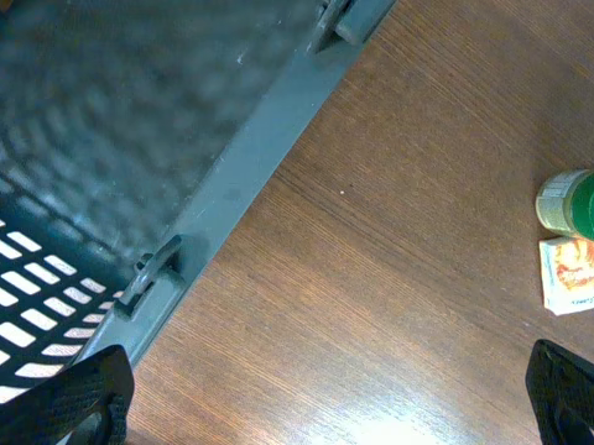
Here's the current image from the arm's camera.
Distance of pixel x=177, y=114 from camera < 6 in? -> No.
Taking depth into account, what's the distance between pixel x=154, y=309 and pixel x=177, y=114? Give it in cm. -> 27.8 cm.
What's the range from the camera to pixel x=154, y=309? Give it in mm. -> 130 mm.
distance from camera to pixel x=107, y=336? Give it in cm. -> 13.2 cm.
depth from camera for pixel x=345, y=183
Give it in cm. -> 40.4 cm.
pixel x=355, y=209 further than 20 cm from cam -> Yes.
